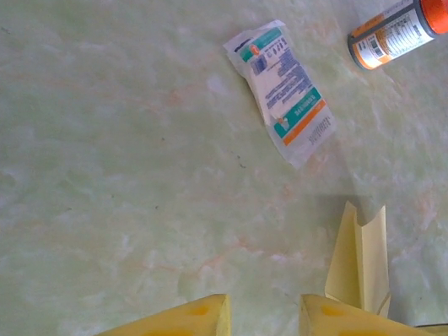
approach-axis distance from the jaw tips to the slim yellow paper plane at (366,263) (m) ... 0.188
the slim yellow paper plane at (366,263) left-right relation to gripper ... right
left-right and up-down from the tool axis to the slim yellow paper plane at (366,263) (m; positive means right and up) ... [0.102, -0.159]
